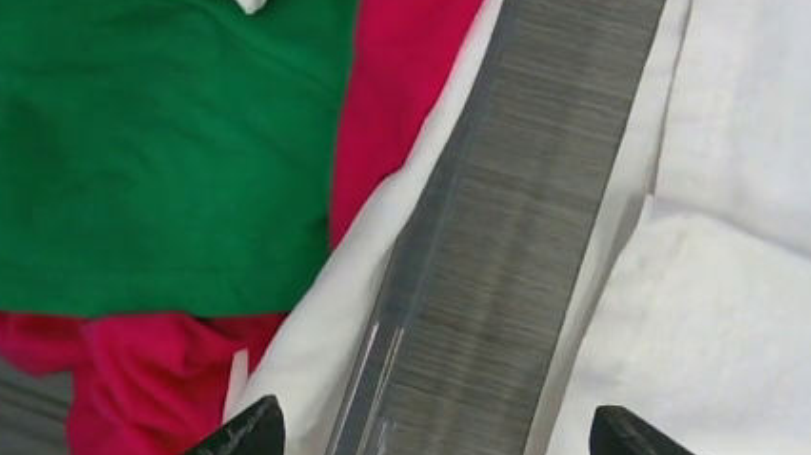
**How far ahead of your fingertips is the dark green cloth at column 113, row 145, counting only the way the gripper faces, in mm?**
164 mm ahead.

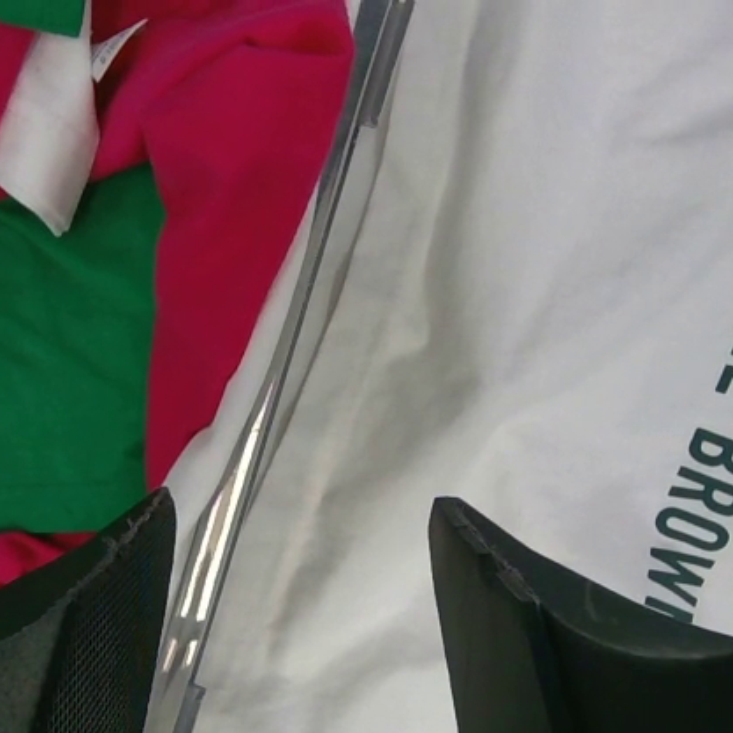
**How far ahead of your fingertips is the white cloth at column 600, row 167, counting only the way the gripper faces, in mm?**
173 mm ahead.

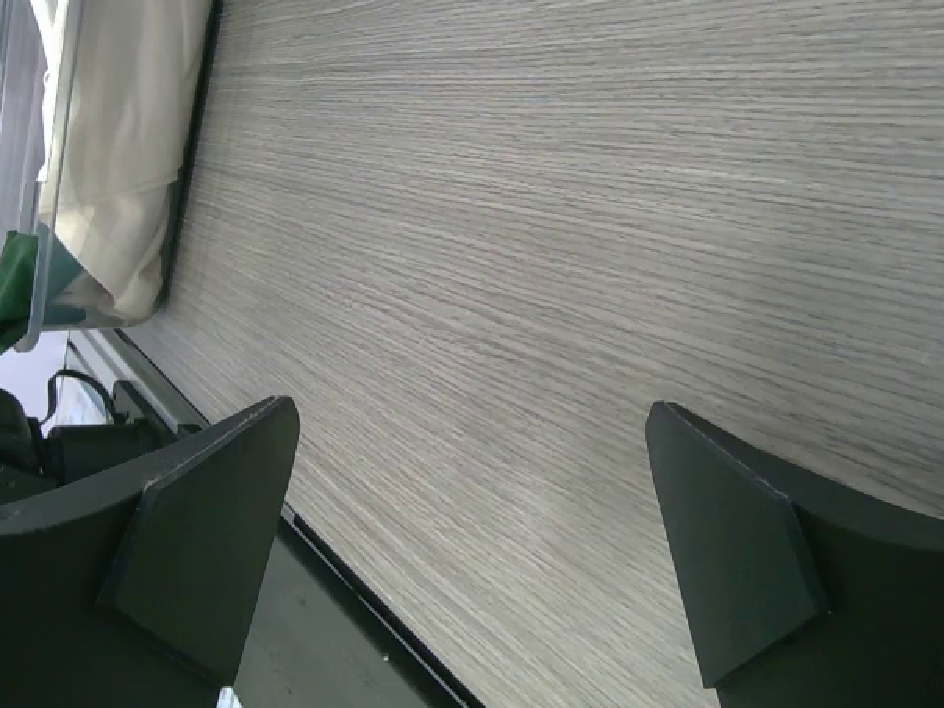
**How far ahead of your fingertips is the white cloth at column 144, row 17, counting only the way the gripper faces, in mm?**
320 mm ahead.

